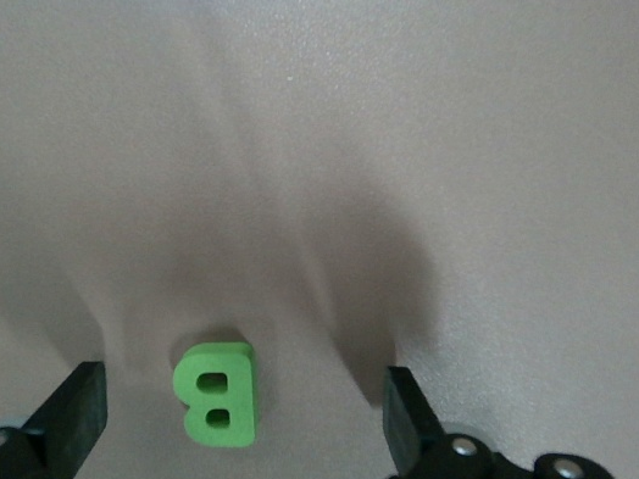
Tell me if the small green letter is wider than 1.1 cm. (yes/no) Yes
What distance is the small green letter from the camera at? Tell me briefly. 15.0 cm, roughly.
